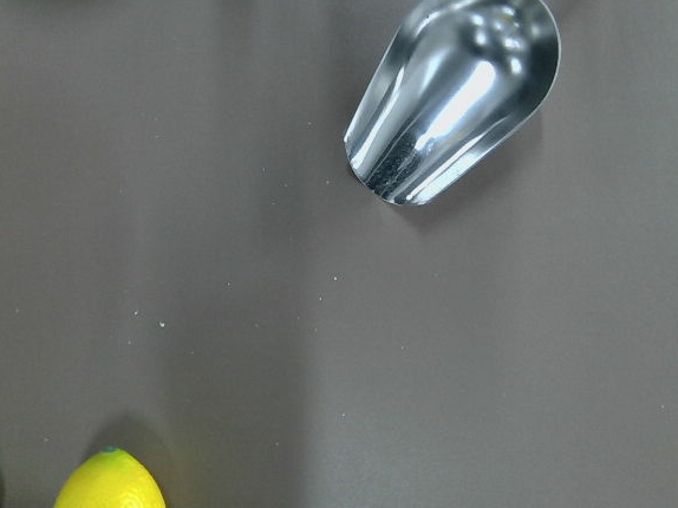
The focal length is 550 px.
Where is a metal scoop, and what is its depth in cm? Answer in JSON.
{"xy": [452, 89], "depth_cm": 33.8}
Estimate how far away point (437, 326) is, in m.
0.350
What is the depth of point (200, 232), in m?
0.365
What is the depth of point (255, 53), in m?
0.374
